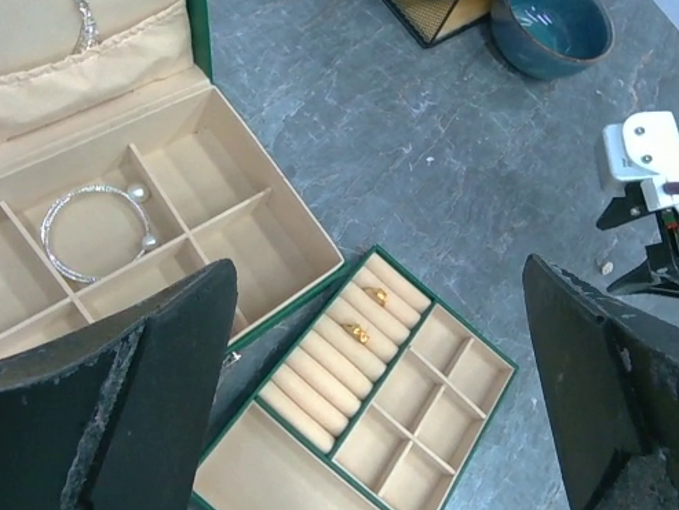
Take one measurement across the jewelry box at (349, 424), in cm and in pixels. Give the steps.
Actual size ≈ 15.2 cm
Edges: (277, 365), (444, 502)
Apparent size = √((444 - 277)² + (502 - 365)²) = 216 px
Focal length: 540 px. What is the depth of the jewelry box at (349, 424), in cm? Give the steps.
Depth = focal length · actual size / apparent size = 540 · 15.2 / 216 = 38.0 cm
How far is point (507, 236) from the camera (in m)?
0.515
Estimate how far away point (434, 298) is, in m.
0.435
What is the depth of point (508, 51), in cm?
58.7
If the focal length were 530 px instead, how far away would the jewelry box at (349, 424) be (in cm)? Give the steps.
Depth = focal length · actual size / apparent size = 530 · 15.2 / 216 = 37.3 cm
